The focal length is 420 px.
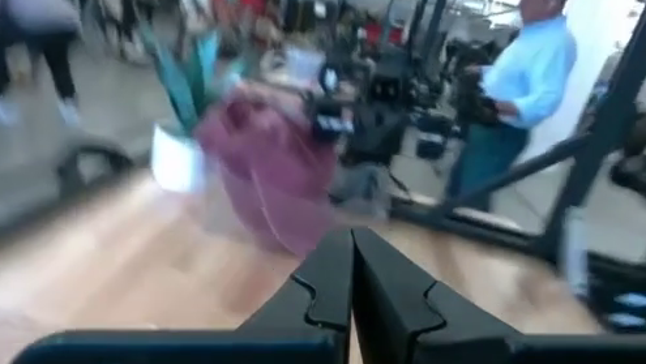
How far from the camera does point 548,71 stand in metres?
1.675

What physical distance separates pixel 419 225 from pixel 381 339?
75.9cm

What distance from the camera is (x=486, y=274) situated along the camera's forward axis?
68.0 centimetres

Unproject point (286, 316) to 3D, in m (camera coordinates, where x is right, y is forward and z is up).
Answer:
(-0.005, 0.061, -0.019)

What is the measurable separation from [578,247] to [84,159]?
0.829m

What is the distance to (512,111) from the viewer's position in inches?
67.97

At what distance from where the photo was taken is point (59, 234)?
50.0 cm

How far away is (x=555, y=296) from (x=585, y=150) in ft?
0.847

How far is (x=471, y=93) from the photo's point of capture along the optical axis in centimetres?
186.7

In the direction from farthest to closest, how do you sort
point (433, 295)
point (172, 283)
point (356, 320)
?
point (172, 283), point (356, 320), point (433, 295)

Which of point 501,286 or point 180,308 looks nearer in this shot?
point 180,308

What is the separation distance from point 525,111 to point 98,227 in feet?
5.446

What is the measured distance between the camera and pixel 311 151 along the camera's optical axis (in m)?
0.600

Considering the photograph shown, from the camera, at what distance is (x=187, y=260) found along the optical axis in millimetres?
515

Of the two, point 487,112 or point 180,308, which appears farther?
point 487,112

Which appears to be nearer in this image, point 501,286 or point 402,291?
point 402,291

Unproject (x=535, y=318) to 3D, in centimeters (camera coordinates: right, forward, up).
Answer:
(29.4, 58.6, -18.9)

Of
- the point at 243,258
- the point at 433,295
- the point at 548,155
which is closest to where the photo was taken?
the point at 433,295

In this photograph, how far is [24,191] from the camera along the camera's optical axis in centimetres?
232.6

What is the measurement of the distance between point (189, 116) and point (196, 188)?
0.401 ft

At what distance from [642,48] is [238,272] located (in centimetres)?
69.9

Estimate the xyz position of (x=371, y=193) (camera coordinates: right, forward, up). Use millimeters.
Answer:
(80, 703, -19)

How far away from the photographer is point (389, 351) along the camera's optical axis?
7.3cm
